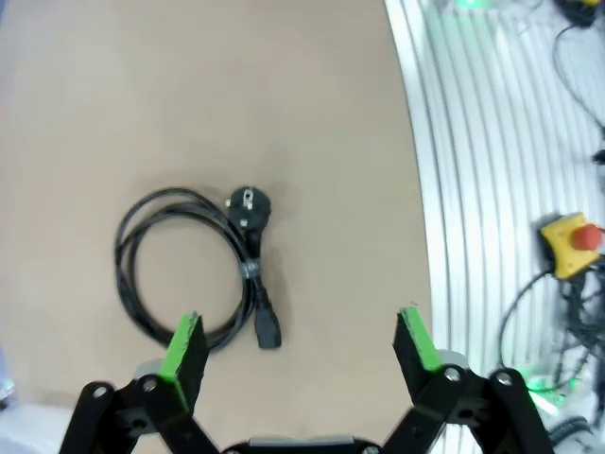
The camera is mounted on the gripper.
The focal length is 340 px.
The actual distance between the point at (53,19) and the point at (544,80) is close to 78 cm.
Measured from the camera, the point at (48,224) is 34 cm away.
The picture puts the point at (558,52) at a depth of 43 cm.
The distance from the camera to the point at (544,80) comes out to 44 cm.
